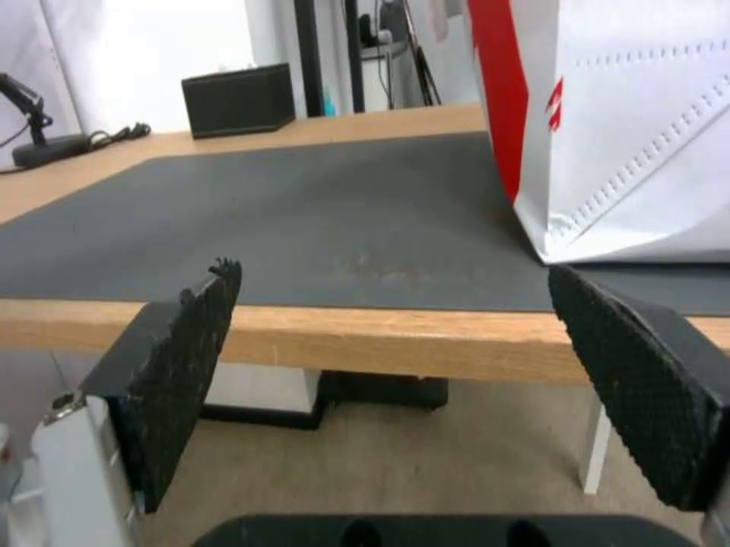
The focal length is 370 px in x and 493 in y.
What's the z-distance of pixel (62, 342) from the camera? [metres]
0.316

What's the z-distance of pixel (60, 504) from the camera? [metres]
0.062

What's the z-distance of pixel (103, 377) from the camera? [metres]
0.075

What's the z-distance of pixel (556, 214) from the camera? [metres]
0.249

